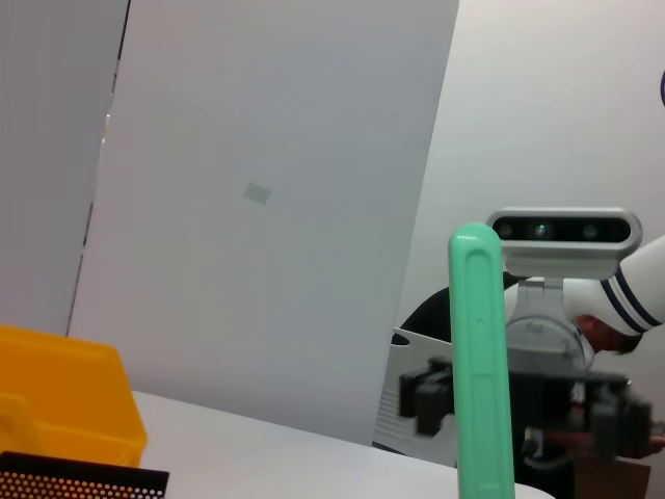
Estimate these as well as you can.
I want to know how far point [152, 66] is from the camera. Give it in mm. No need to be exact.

about 791 mm

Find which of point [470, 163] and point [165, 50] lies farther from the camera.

point [470, 163]

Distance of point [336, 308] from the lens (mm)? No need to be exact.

about 803 mm

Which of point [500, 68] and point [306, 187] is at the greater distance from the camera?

point [500, 68]

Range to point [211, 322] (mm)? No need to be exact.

about 802 mm

